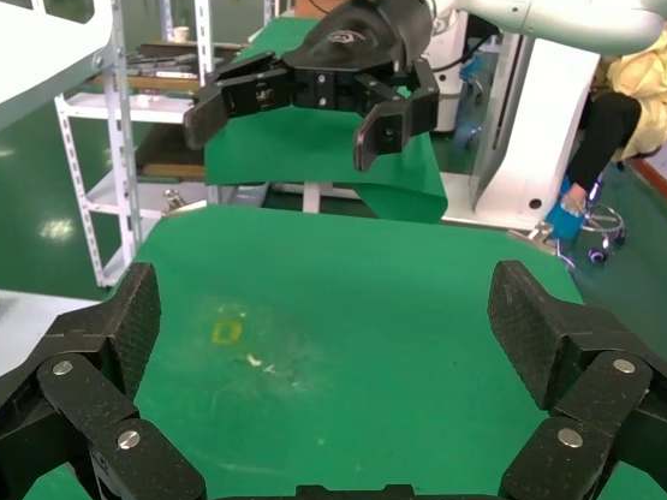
**Question:** From the camera, how far is the surface at (x=347, y=408) in cm? Roughly is fine. Write numbers in words.
**Answer:** fifty-two centimetres

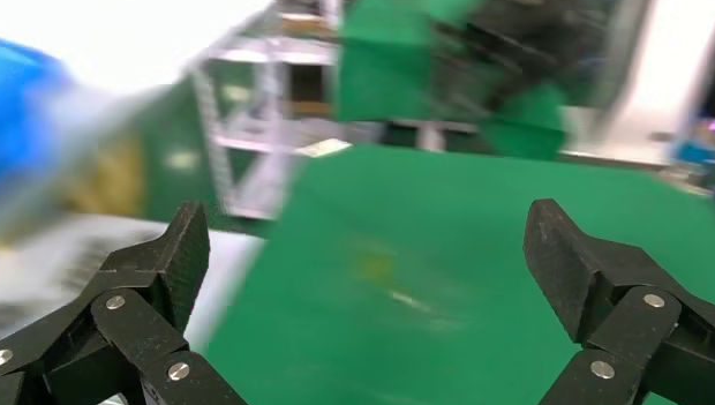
**Question:** From the camera, how far is the surface at (x=484, y=292) in cm? Roughly is fine. Write numbers in words.
**Answer:** sixty centimetres

